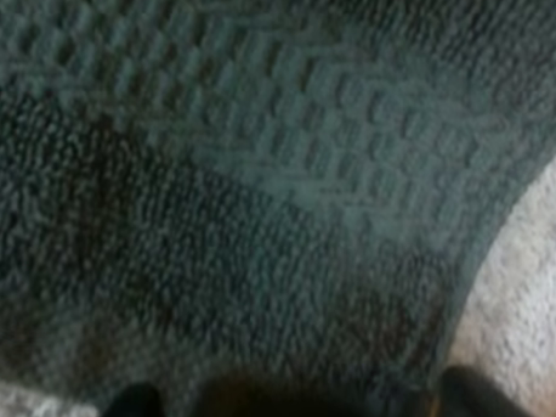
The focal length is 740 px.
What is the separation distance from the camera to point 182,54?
0.10 metres

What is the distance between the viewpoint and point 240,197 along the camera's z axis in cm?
11.0

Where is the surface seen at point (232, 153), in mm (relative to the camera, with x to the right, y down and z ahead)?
(-7, -8, 109)

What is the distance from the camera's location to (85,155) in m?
0.10

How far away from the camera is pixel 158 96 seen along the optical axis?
105 millimetres

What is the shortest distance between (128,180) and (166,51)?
19 millimetres

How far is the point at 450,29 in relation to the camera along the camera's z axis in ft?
0.37

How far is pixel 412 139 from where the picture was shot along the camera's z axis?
0.370 ft

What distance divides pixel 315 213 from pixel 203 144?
0.02 metres

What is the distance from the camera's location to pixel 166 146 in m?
0.11

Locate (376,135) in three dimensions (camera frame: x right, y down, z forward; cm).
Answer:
(1.5, -1.1, 11.2)

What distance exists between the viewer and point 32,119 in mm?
103

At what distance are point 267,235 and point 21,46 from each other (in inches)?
1.71

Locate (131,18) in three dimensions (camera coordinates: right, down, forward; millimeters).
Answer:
(-20, -26, 104)

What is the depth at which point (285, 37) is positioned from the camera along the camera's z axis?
108 mm

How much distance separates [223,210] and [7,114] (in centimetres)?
3.3

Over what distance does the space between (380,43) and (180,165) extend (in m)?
0.04
